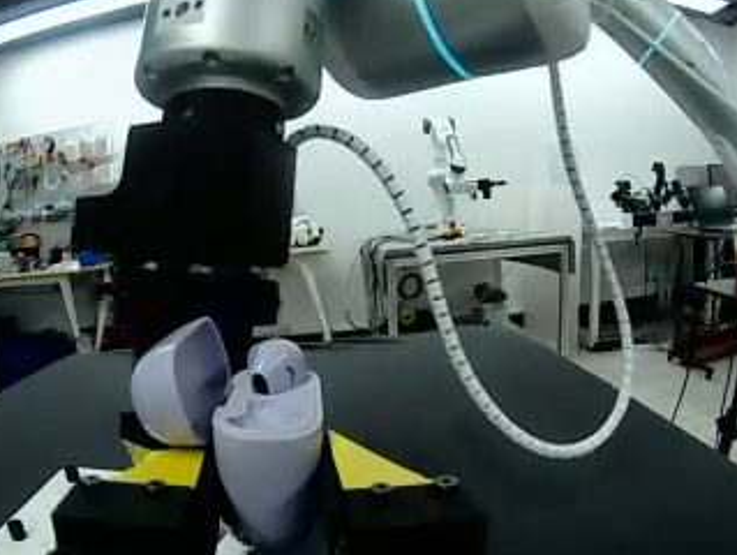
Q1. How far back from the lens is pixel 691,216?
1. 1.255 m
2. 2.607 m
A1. 2. 2.607 m

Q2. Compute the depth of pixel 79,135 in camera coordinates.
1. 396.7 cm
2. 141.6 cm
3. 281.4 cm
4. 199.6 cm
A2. 3. 281.4 cm

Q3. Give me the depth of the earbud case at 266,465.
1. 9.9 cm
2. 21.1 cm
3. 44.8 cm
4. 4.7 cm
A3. 1. 9.9 cm

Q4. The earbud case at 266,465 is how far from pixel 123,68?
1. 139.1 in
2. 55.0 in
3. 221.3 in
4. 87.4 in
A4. 1. 139.1 in

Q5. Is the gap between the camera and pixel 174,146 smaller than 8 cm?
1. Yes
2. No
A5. 2. No

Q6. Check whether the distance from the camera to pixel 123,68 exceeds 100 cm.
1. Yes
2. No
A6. 1. Yes

